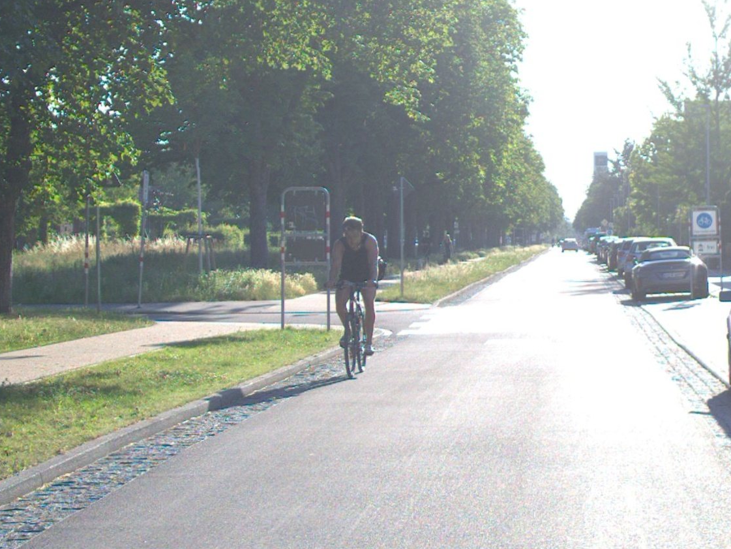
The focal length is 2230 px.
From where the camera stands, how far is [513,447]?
1515 cm

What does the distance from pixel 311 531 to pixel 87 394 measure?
8674mm

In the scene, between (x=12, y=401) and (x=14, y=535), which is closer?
(x=14, y=535)

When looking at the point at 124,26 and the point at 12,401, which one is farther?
the point at 124,26

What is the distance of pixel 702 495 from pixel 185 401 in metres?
7.29

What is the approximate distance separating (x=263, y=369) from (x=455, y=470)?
35.7 feet

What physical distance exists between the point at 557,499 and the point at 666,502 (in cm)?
59

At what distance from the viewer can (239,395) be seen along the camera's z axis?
20987 mm

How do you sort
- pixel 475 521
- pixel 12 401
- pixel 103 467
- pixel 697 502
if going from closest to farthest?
pixel 475 521 → pixel 697 502 → pixel 103 467 → pixel 12 401

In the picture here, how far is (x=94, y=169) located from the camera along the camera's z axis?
35.0m

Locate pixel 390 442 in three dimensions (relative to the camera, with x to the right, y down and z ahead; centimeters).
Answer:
(17, 116, 1559)

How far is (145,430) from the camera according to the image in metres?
16.6

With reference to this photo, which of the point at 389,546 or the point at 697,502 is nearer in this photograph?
the point at 389,546

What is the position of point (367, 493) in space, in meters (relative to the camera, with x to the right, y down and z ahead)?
(0.01, 1.23, 12.64)

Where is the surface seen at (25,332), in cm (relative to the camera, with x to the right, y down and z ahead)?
(-446, 76, 2939)

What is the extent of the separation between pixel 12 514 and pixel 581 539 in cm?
334

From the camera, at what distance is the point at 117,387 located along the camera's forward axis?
20.6 m

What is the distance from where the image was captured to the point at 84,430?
16.5m

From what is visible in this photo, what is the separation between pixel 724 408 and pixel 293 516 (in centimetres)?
816

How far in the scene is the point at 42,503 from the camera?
12735mm

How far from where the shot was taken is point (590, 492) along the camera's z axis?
12627mm

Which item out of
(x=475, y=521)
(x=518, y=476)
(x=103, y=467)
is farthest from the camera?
(x=103, y=467)

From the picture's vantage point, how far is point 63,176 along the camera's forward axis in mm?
35605
